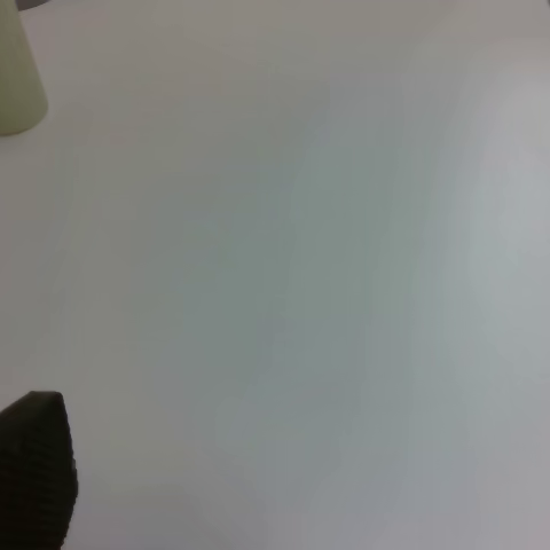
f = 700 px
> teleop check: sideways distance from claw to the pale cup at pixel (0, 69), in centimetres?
left: 21.1 cm
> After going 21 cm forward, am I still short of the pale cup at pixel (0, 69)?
yes
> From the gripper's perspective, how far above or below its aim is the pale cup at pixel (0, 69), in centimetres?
up: 2.0 cm
